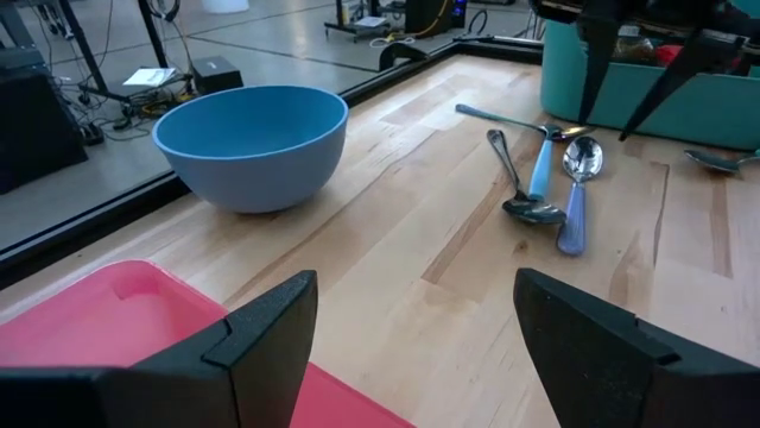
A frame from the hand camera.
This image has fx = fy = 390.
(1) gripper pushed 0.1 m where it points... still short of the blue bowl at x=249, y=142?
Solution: Yes
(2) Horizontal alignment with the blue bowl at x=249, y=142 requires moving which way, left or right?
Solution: Left, that's it.
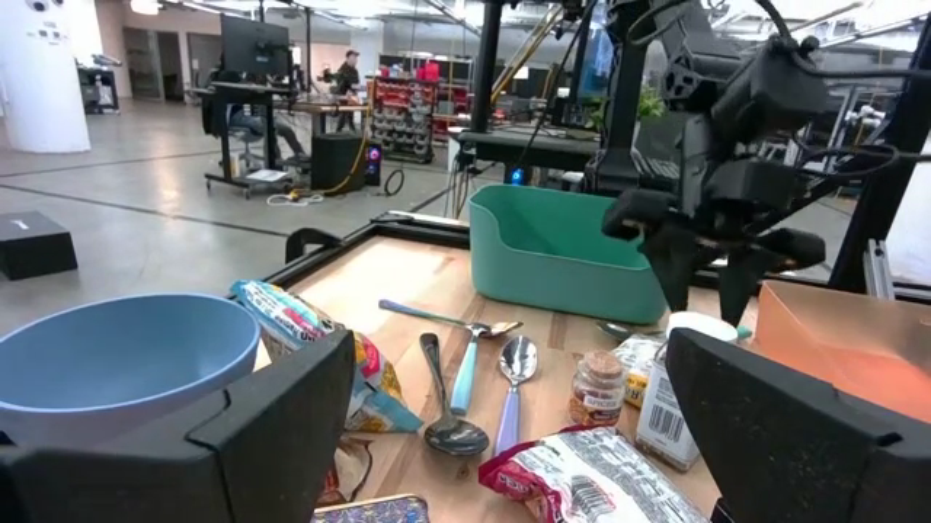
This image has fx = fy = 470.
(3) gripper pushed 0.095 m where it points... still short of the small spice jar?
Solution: Yes
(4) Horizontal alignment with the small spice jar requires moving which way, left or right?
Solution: Right, that's it.
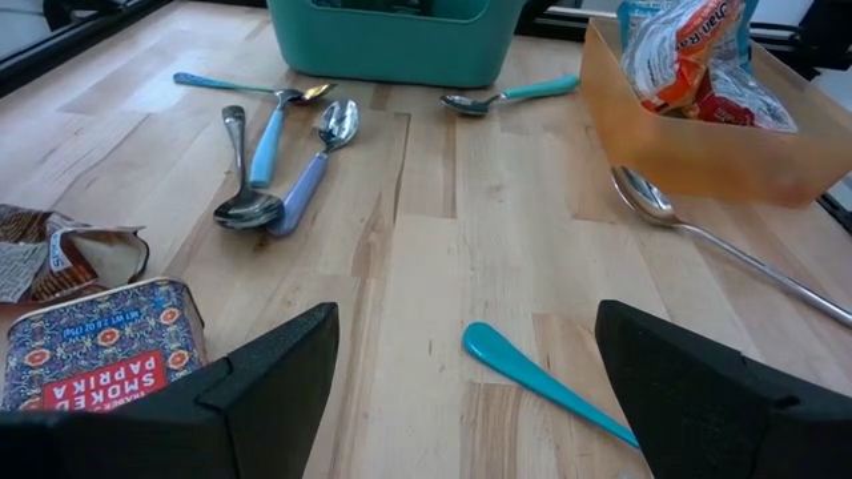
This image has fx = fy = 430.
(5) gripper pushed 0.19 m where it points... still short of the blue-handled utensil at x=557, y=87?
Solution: Yes
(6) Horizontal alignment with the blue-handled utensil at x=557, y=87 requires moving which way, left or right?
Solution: Right, that's it.
